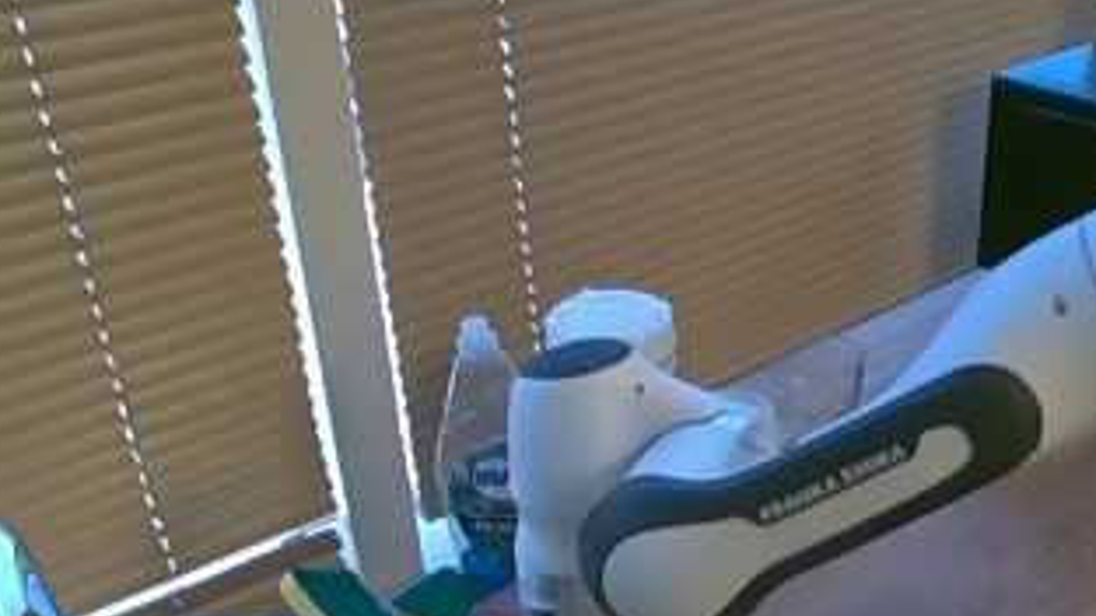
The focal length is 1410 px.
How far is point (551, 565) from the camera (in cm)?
86.3
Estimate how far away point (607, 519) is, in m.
0.761
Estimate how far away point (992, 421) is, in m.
0.707
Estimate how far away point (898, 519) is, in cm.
72.9
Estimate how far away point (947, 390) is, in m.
0.709
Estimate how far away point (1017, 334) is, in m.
0.718
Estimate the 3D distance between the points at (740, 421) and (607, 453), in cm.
8.2
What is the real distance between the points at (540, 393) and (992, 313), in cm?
26.7
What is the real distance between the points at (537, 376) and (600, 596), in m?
0.150
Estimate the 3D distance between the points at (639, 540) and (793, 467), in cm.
9.1
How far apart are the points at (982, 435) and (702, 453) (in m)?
0.171
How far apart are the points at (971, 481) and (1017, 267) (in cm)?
11.8
